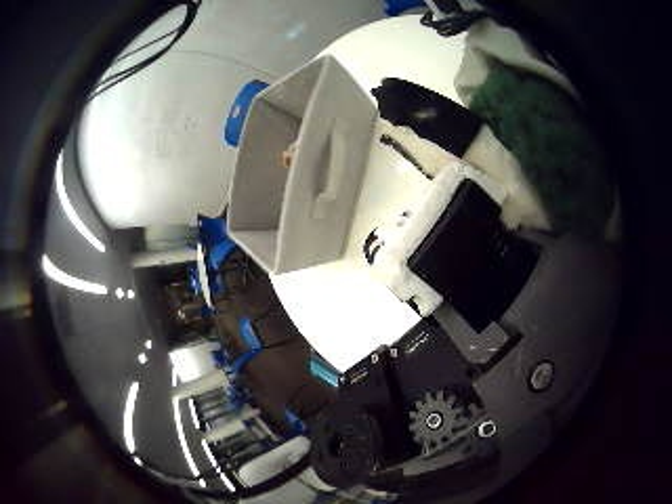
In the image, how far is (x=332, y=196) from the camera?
0.713ft

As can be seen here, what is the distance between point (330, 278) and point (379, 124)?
1.119 ft

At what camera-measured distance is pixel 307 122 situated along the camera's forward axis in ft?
0.498

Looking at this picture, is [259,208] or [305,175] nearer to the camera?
[305,175]

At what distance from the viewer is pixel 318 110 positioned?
15.3 centimetres

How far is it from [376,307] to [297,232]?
20.7 centimetres

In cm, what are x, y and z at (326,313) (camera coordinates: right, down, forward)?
(-2.0, 16.5, 37.0)

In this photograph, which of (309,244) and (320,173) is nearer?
(320,173)

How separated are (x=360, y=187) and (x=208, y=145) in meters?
2.399

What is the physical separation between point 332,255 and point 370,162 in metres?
0.193

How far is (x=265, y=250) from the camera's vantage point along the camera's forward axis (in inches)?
10.73

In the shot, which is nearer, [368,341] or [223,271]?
[368,341]

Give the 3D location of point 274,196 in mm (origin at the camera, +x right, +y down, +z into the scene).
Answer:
(-161, -135, 390)

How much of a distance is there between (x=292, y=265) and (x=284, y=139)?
1.096ft

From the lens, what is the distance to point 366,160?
0.273m

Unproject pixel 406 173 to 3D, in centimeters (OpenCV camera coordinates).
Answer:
(12.1, -12.5, 23.5)

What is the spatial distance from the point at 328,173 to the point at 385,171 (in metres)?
0.120

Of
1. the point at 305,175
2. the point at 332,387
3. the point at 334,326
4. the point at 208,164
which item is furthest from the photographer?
the point at 208,164

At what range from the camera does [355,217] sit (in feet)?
0.996

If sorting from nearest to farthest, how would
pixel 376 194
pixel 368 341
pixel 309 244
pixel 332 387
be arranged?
1. pixel 309 244
2. pixel 376 194
3. pixel 368 341
4. pixel 332 387

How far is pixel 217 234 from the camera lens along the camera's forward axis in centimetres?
154.6

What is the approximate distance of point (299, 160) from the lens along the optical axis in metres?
0.167

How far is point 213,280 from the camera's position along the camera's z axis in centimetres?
232.0
